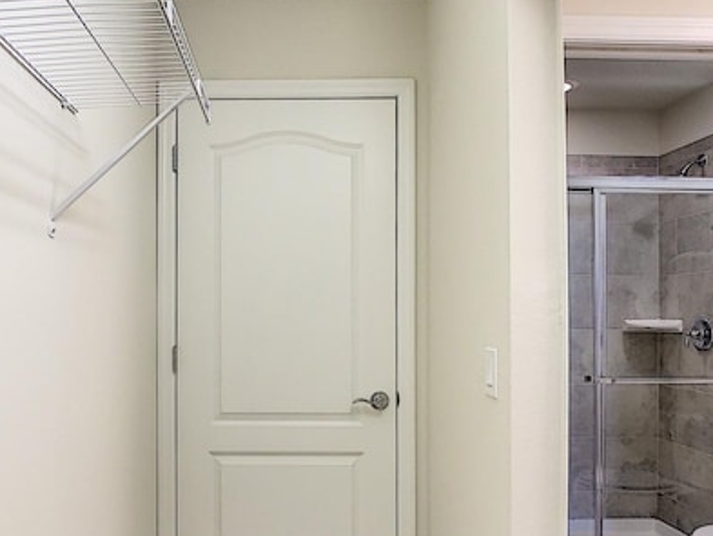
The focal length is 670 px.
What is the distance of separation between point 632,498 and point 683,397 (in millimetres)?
625

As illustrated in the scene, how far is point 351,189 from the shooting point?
2565 mm

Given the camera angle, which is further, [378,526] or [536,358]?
[378,526]

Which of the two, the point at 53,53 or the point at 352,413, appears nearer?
the point at 53,53

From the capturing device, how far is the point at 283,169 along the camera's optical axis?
255 centimetres

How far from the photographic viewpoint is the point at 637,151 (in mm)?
4239

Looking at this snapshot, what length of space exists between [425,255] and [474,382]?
71 centimetres

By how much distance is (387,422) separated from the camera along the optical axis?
2.50m

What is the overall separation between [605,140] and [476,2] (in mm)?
2494

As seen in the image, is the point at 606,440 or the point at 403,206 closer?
the point at 403,206

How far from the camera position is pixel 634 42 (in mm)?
2442

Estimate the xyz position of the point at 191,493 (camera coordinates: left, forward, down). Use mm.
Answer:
(624, 2409, 851)

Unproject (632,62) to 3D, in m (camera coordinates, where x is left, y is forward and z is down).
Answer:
(-1.30, 3.51, -0.97)

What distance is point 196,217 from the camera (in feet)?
8.16

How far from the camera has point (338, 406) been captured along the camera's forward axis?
249cm

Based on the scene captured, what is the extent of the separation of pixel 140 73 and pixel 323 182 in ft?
2.99

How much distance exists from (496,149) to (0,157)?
3.89 feet

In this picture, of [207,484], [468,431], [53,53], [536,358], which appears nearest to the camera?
[53,53]

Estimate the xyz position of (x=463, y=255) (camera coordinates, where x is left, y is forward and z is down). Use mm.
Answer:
(-316, 2090, -33)

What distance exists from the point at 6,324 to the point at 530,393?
117 cm

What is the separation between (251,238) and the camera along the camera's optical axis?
2505 mm

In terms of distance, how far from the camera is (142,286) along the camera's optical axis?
2202 millimetres

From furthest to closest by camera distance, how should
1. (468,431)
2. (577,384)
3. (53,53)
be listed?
(577,384) → (468,431) → (53,53)
